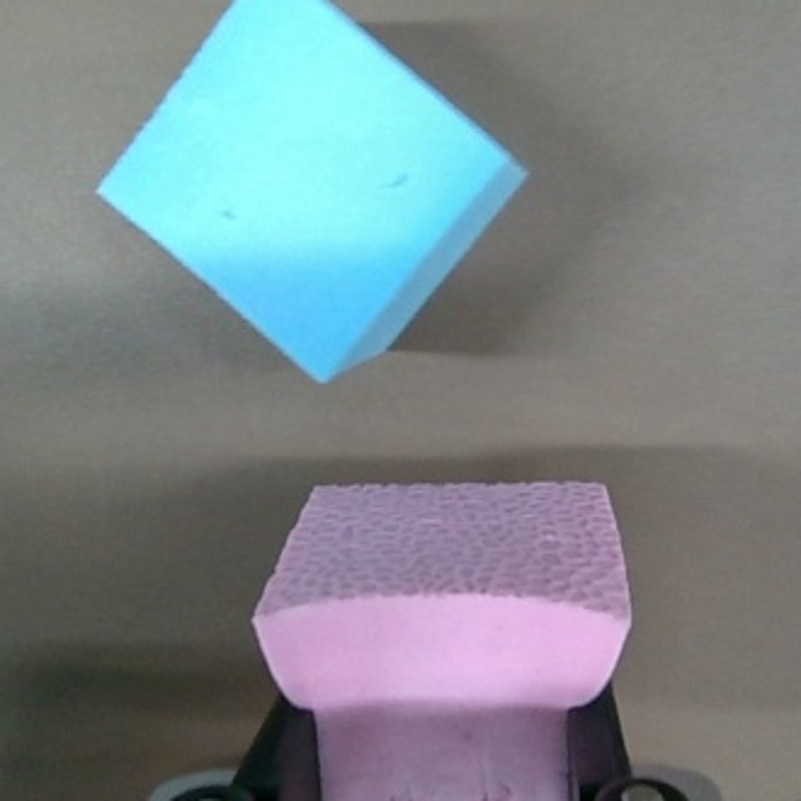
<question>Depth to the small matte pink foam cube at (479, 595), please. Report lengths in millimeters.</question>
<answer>142 millimeters.</answer>
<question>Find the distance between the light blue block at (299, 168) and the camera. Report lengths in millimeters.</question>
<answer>186 millimeters.</answer>
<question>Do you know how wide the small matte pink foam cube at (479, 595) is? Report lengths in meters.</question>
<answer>0.057 meters.</answer>
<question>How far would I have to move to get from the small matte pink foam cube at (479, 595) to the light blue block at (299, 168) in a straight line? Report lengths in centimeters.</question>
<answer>9.4 centimeters.</answer>
